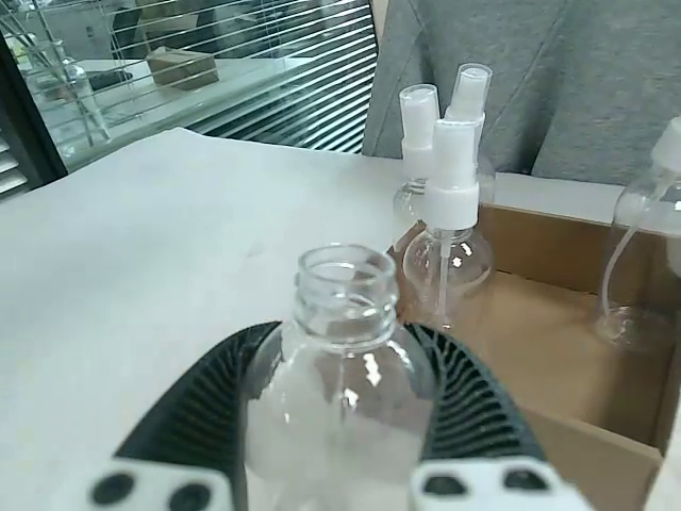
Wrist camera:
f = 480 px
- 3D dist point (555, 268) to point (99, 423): 29.9 cm
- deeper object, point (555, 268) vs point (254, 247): point (254, 247)
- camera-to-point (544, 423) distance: 18.1 cm
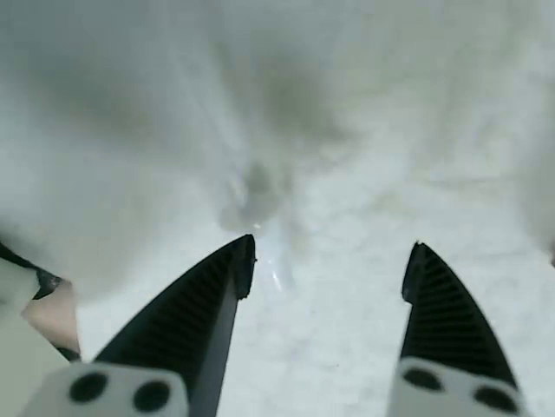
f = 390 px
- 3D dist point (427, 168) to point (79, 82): 13.0 cm
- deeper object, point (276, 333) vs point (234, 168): point (276, 333)
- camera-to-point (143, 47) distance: 13.1 cm
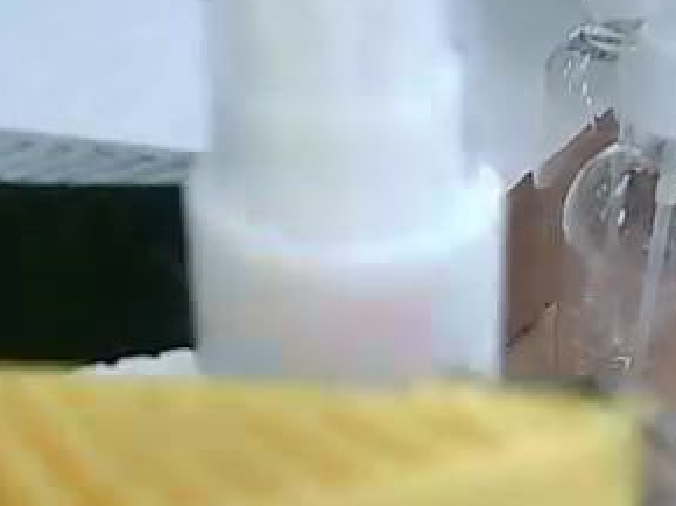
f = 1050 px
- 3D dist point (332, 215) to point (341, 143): 0.5 cm
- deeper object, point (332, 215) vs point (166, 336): point (166, 336)
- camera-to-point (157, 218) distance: 9.0 cm
